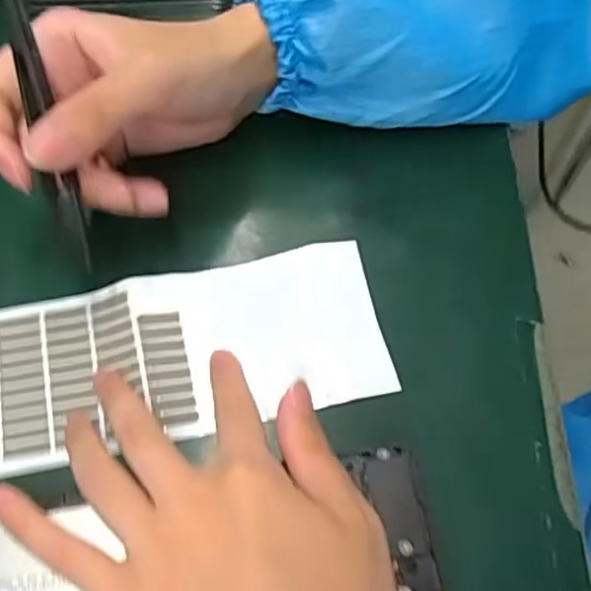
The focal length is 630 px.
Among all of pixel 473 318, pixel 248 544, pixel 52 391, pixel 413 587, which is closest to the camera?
pixel 248 544

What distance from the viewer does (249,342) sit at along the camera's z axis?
293 millimetres

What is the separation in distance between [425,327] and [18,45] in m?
0.21

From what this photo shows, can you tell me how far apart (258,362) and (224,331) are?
0.02 metres

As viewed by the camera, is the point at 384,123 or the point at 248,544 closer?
the point at 248,544

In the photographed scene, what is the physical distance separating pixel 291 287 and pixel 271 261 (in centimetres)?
1.6

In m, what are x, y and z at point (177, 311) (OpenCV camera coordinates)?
(-0.056, 0.010, 0.296)

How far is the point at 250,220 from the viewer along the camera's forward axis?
32.9cm

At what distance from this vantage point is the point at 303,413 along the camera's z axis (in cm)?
22.9

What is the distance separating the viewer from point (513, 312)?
0.31 m

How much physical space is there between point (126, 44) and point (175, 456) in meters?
0.17

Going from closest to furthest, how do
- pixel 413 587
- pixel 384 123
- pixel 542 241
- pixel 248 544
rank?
pixel 248 544, pixel 413 587, pixel 384 123, pixel 542 241

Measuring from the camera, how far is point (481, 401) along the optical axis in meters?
0.30

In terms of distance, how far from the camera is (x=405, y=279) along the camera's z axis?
0.32 meters

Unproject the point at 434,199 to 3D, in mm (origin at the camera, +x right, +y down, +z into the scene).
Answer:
(70, -44, 342)

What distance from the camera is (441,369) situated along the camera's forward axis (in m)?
0.30

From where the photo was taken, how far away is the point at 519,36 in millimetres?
340

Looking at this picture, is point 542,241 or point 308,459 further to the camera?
point 542,241

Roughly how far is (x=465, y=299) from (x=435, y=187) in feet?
0.22

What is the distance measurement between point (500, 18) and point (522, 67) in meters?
0.03

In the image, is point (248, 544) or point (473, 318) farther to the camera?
point (473, 318)

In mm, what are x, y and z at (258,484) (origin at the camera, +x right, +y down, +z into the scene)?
(-12, 64, 203)

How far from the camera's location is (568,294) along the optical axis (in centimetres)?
120.4
